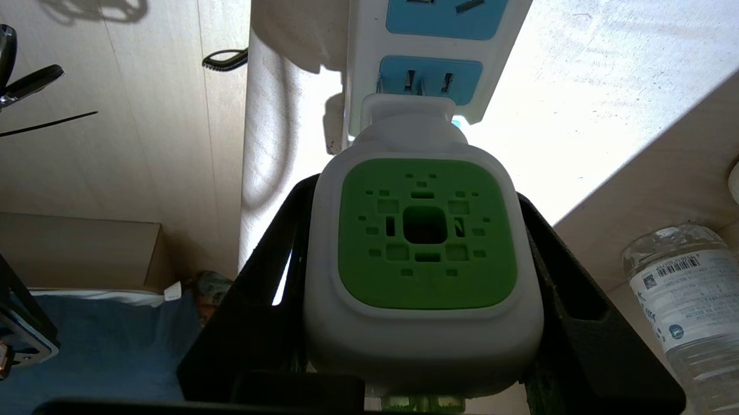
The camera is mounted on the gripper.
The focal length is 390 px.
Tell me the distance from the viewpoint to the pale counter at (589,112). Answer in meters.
0.185m

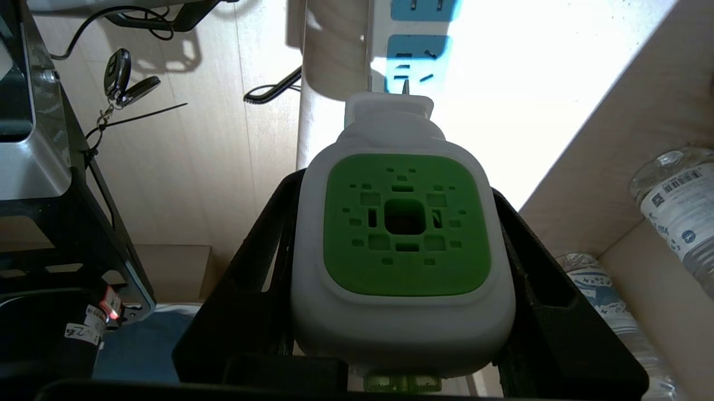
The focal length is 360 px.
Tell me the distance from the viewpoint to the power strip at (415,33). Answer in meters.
0.212m

